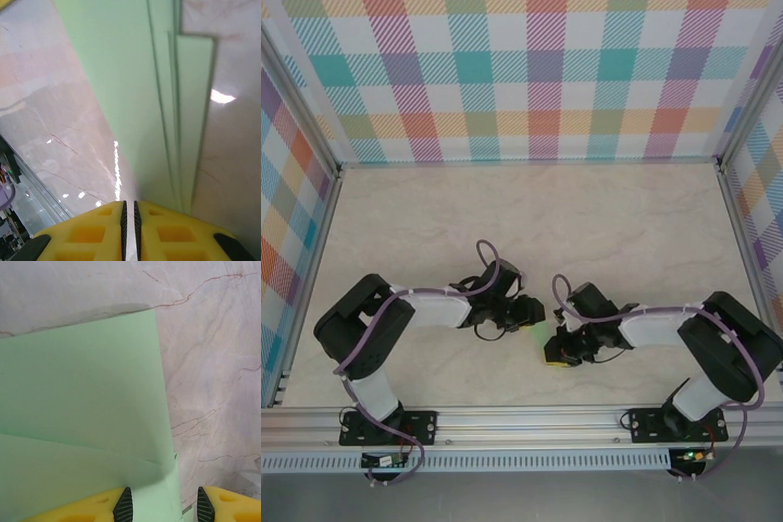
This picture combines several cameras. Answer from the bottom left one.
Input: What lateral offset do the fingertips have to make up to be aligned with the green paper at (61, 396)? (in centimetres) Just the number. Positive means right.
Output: -2.9
